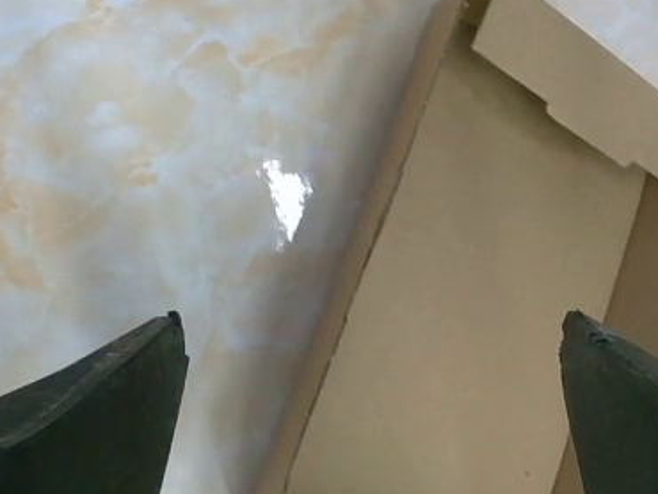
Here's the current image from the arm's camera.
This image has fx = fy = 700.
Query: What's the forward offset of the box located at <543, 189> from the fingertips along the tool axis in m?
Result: about 0.12 metres
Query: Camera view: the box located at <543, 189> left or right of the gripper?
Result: right
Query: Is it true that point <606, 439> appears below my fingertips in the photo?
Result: yes
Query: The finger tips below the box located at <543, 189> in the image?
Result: yes
